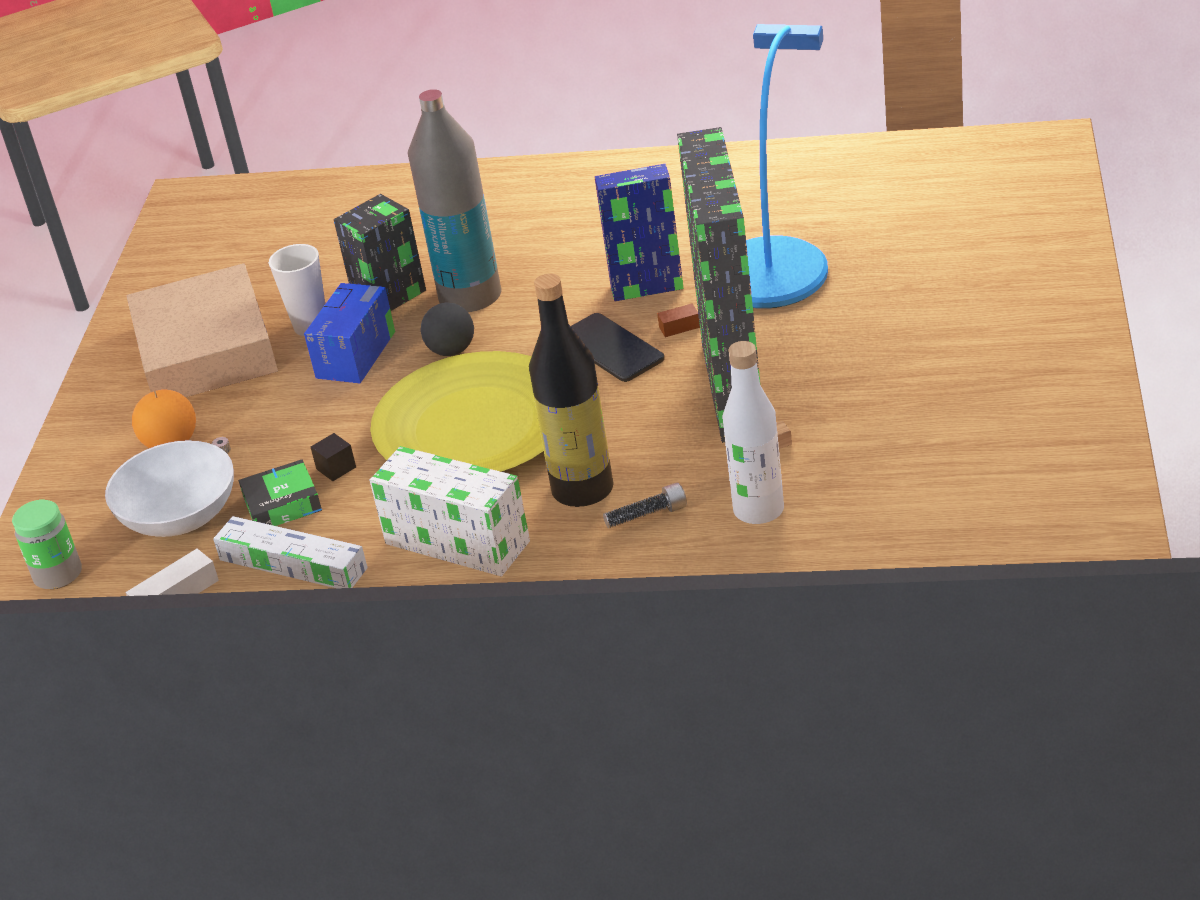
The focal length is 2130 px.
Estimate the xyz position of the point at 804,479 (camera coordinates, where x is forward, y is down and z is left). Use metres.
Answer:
(2.533, 0.035, -0.243)

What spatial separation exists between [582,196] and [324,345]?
51.4 cm

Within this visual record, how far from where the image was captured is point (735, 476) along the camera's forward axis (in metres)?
2.449

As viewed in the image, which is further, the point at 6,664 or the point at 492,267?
the point at 492,267

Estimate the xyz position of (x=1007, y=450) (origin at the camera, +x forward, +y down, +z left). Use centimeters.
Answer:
(252.8, 0.1, -48.3)

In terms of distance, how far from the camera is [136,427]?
2701 mm

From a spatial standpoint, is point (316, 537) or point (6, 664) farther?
point (316, 537)

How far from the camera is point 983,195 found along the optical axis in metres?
2.960

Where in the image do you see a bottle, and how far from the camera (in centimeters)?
[568, 404], 245.0 centimeters

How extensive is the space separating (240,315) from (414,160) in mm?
324

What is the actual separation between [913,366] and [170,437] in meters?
0.941

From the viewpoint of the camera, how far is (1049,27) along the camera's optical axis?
15.243 feet

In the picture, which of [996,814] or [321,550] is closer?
[996,814]

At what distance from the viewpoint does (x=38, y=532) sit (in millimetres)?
2490

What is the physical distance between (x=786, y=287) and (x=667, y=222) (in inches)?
7.05

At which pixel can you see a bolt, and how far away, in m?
(648, 506), 2.498 m

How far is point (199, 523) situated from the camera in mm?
2564

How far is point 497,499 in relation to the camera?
241.7 centimetres

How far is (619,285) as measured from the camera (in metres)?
2.856
